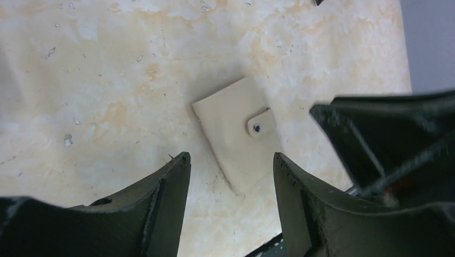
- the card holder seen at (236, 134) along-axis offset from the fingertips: 7 cm
